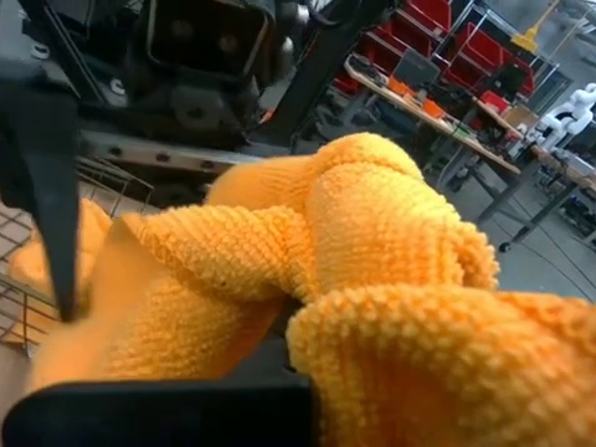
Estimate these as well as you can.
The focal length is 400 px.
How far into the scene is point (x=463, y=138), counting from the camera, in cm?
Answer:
309.1 centimetres.
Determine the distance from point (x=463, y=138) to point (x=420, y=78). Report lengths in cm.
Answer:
67.3 centimetres.
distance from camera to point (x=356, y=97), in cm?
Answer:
311.5 centimetres.
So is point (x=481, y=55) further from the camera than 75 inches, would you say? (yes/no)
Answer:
Yes.
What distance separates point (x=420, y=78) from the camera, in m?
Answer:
3.369 metres.
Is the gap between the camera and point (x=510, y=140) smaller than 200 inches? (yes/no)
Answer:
Yes.
